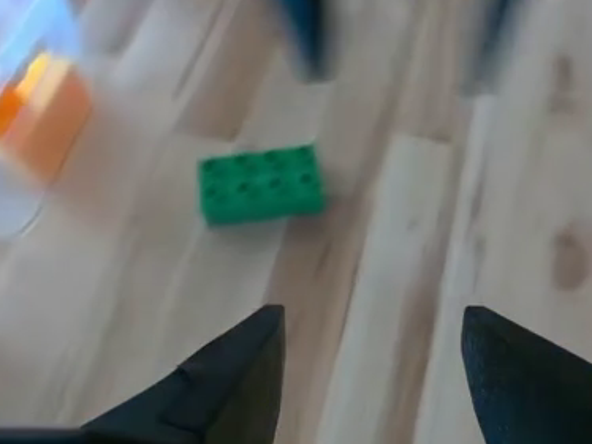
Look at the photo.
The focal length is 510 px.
**What distance is the green block from the camera at? [inches] Tell me briefly.**
The distance from the camera to the green block is 10.6 in.

**I'd like the real length of the green block, please. [inches] Tell me briefly.**
In real life, the green block is about 2.5 in long.

**How wide do my fingers need to spread to hold the green block? [inches] Tell me briefly.**
The green block measures 1.4 in across.

